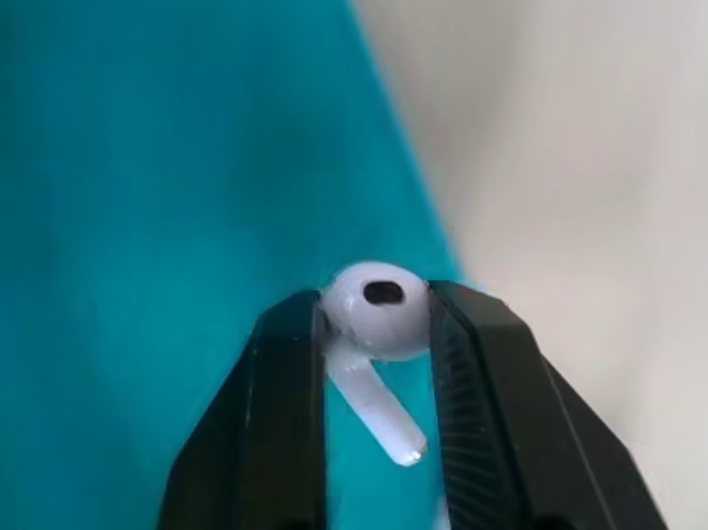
**Question:** Calculate the distance from the earbuds seen at (377, 311) to the surface at (516, 127). In mm, please.
**Answer:** 69

**Question:** Does the earbuds seen at (377, 311) sit beyond the 68 millimetres mark from the camera? Write 1 for yes and 0 for no.
**Answer:** 1

**Question:** I'd like to know which is nearer the camera: the surface at (247, 421) or the surface at (624, 154).
**Answer:** surface at (247, 421)

**Question:** The surface at (668, 53) and the surface at (332, 316): which of them is farther from the lens?
**Answer:** surface at (668, 53)

